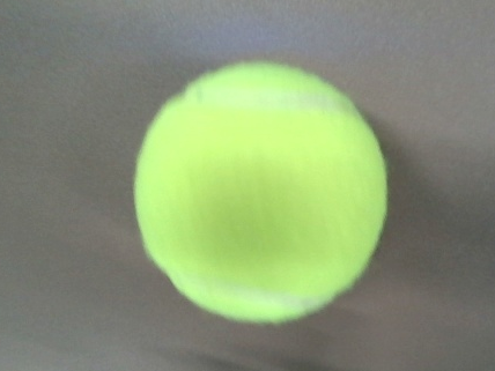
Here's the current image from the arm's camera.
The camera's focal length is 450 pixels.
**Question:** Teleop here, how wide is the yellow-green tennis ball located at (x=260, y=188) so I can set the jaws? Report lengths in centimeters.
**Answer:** Maybe 8.0 cm.

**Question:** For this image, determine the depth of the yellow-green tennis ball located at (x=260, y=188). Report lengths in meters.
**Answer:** Somewhere near 0.134 m.

